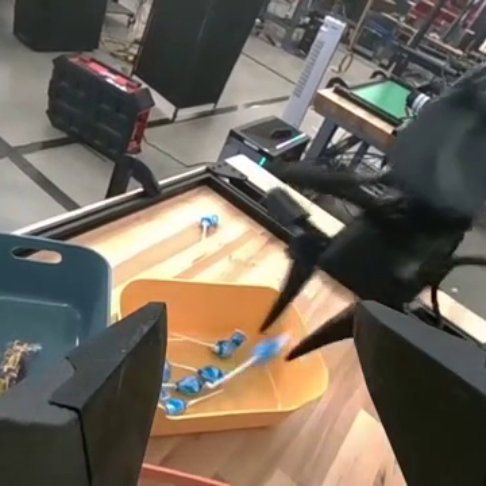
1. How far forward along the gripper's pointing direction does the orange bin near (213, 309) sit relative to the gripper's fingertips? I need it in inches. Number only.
13.7
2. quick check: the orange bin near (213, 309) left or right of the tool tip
left
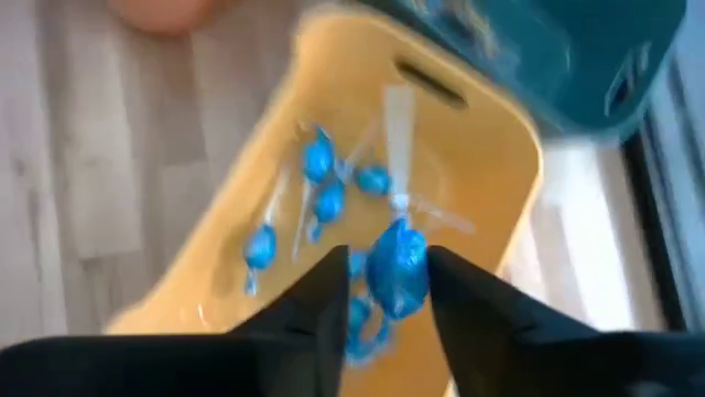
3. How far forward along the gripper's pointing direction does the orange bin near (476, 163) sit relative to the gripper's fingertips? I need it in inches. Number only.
5.0
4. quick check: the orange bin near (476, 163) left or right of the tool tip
right
